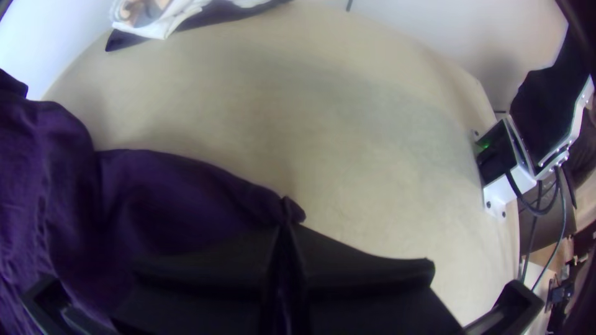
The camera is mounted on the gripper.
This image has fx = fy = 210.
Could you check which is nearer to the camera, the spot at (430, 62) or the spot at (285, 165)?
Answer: The spot at (285, 165)
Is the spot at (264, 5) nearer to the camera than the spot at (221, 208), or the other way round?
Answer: The spot at (221, 208)
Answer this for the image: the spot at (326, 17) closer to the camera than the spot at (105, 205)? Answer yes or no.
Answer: No
